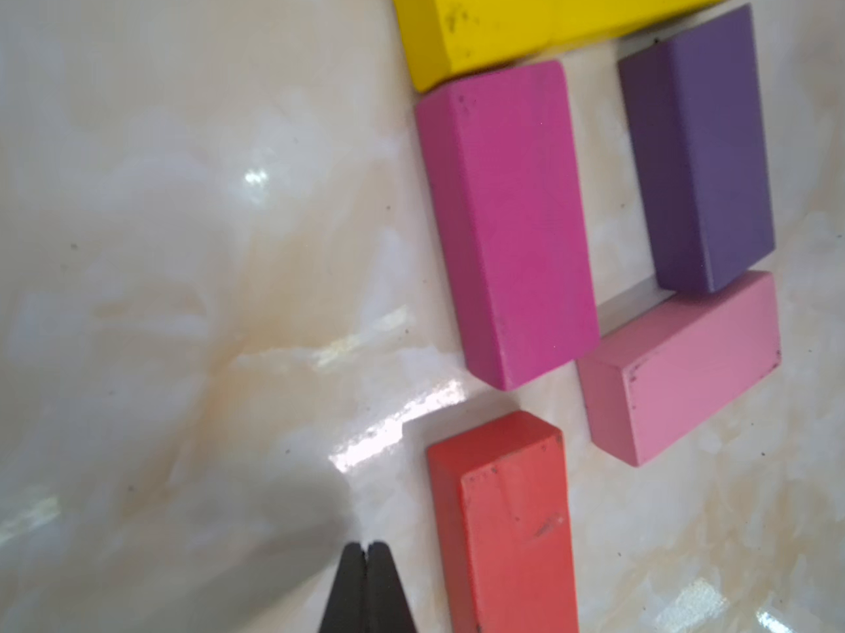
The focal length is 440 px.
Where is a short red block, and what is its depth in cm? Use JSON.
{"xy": [499, 470], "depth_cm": 9.7}
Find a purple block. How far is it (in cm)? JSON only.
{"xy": [690, 80], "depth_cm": 10.1}
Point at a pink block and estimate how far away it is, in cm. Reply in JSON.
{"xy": [669, 369], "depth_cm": 11.2}
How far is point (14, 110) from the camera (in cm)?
7.0
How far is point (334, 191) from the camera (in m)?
0.090
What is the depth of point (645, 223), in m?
0.122
